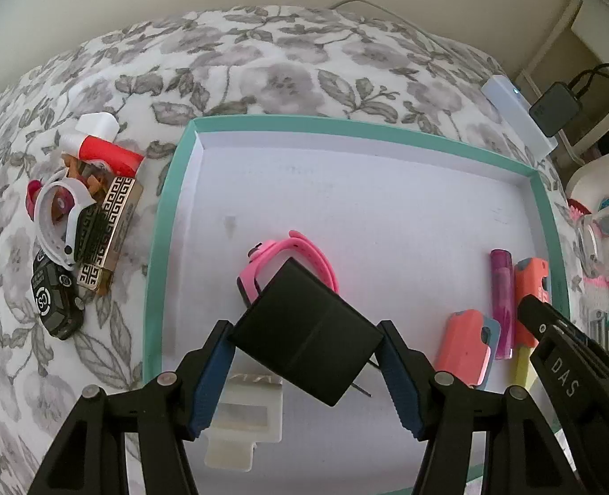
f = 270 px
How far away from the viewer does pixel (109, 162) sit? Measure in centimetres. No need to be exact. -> 15
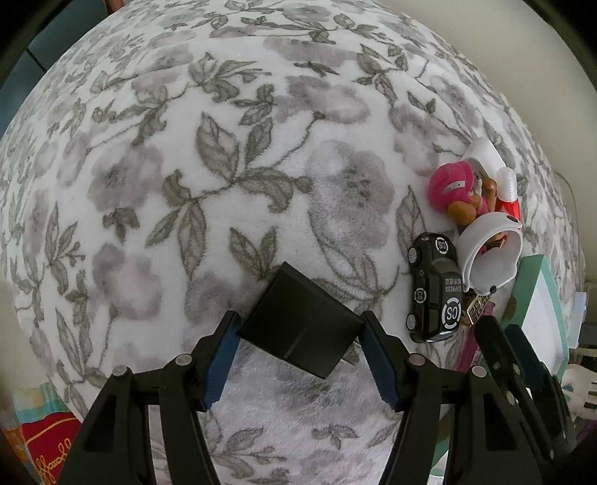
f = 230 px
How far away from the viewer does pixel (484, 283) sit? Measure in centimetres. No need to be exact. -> 12
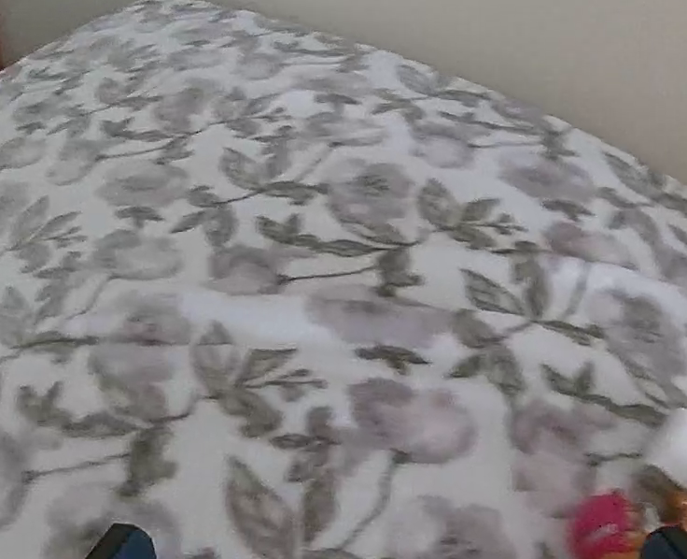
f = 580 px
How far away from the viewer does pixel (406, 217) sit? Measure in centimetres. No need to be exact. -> 39
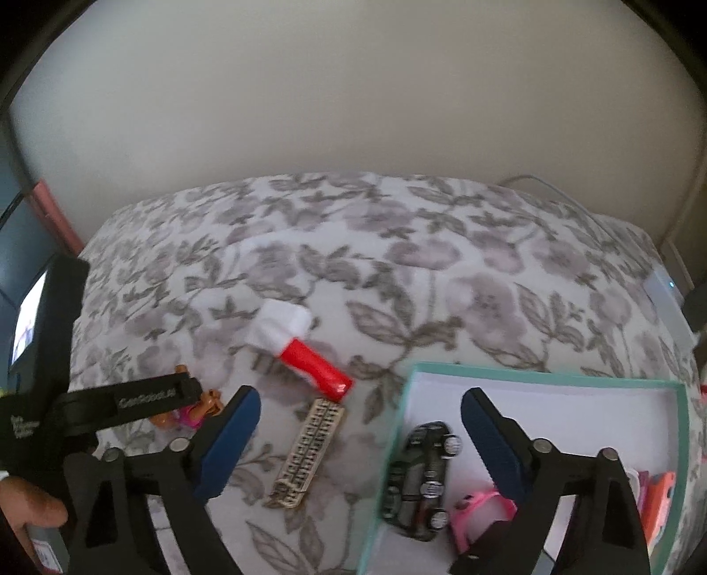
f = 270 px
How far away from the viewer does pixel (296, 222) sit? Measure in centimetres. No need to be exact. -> 31
